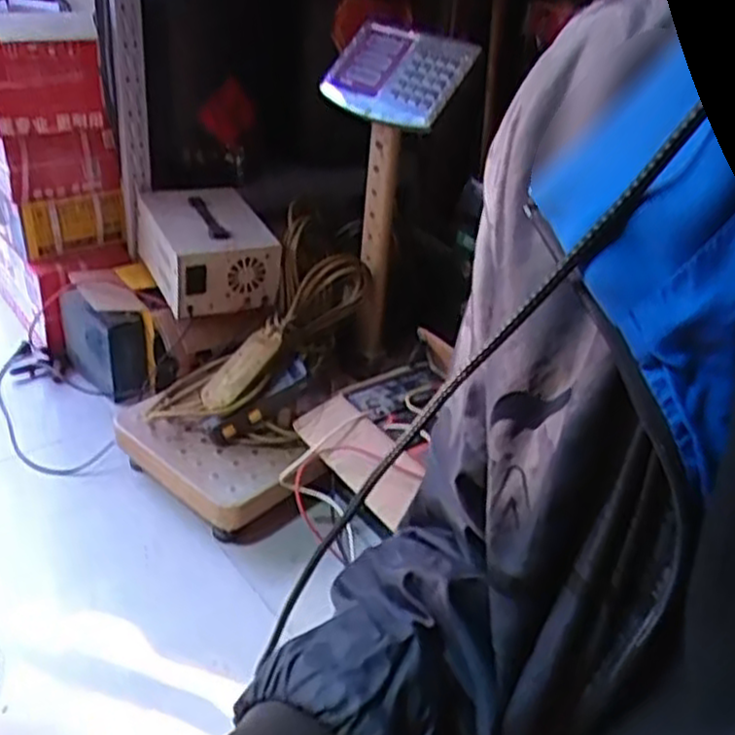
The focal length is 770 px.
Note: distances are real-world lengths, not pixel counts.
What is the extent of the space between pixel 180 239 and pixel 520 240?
1.14 m

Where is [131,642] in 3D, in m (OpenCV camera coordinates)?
(-0.322, 0.375, 1.057)

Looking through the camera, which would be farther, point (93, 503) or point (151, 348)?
point (151, 348)

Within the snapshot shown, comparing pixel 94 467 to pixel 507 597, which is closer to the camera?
pixel 507 597

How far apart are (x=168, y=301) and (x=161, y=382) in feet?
0.55

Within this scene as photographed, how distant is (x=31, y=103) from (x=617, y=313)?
1.35 m

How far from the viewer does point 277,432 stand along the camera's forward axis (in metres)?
1.29

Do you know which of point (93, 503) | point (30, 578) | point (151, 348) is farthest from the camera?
point (151, 348)

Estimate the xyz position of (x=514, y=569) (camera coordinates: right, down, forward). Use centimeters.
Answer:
(5.6, 7.7, 29.5)

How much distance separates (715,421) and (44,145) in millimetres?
1422

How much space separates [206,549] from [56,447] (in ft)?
1.21

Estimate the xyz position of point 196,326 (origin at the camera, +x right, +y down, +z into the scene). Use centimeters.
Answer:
(-31.0, -7.5, 140.8)

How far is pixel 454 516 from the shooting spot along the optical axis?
1.225 feet

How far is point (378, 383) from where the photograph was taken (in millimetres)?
1273

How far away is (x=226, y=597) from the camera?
1.12 meters

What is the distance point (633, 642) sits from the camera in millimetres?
273

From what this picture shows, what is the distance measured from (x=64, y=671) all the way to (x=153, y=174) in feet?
2.99

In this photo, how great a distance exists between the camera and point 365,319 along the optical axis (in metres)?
1.44

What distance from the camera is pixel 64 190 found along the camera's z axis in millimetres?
1471

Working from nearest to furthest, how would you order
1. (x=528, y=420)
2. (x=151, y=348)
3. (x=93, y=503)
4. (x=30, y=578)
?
(x=528, y=420)
(x=30, y=578)
(x=93, y=503)
(x=151, y=348)

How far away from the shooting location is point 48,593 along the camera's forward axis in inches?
43.93

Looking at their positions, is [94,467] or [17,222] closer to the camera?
[94,467]

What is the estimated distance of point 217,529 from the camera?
1.20 m
